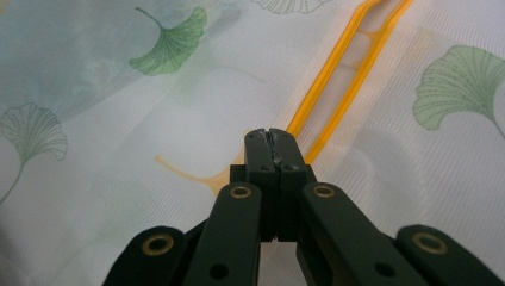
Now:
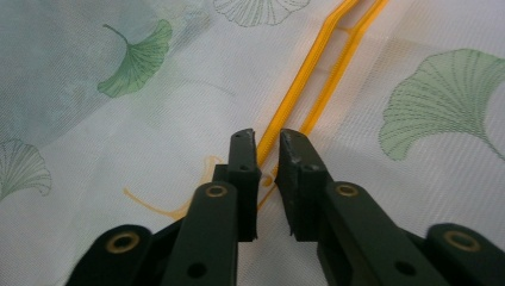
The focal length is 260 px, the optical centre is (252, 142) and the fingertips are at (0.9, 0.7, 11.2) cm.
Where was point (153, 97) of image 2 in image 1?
[187, 77]
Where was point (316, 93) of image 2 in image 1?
[341, 87]
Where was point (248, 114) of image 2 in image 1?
[277, 101]
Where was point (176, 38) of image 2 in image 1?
[211, 23]
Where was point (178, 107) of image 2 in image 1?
[210, 89]
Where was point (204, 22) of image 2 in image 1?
[238, 8]
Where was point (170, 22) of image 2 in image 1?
[205, 8]
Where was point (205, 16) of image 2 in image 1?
[239, 3]
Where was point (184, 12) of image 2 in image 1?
out of view
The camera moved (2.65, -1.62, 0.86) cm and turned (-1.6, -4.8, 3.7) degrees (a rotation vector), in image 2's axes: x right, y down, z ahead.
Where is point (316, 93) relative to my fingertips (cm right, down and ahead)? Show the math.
Same point in image 1: (341, 87)
Lens distortion: small
Without the rotation = (341, 87) rotated by (1.6, 4.8, -3.7) degrees = (363, 71)
Parallax in x = 363 - 316 = 47 px
Pixels from centre = 363 - 252 = 111 px
Depth = (focal length * move right - pixels from centre * move ahead) / parallax = (260 * 2.65 - 111 * 0.86) / 47 = (689 - 95.46) / 47 = 593.54 / 47 = 12.6 cm
Right of the camera = (x - centre x) * depth / focal length = (316 - 252) * 12.6 / 260 = 3.1 cm
Down from the camera = (y - centre y) * depth / focal length = (93 - 142) * 12.6 / 260 = -2.4 cm
Offset = (right, down, depth) - fingertips = (3.1, -2.4, 12.6) - (0.9, 0.7, 11.2) = (2.2, -3.1, 1.4) cm
Between the fingers? no
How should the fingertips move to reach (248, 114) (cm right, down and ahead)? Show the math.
Same point in image 1: (277, 101)
Lens distortion: small
Without the rotation = (277, 101) rotated by (1.6, 4.8, -3.7) degrees = (296, 91)
Parallax in x = 296 - 248 = 48 px
Pixels from centre = 296 - 252 = 44 px
Depth = (focal length * move right - pixels from centre * move ahead) / parallax = (260 * 2.65 - 44 * 0.86) / 48 = (689 - 37.84) / 48 = 651.16 / 48 = 13.6 cm
Right of the camera = (x - centre x) * depth / focal length = (248 - 252) * 13.6 / 260 = -0.2 cm
Down from the camera = (y - centre y) * depth / focal length = (114 - 142) * 13.6 / 260 = -1.5 cm
Offset = (right, down, depth) - fingertips = (-0.2, -1.5, 13.6) - (0.9, 0.7, 11.2) = (-1.1, -2.2, 2.4) cm
Between the fingers? no
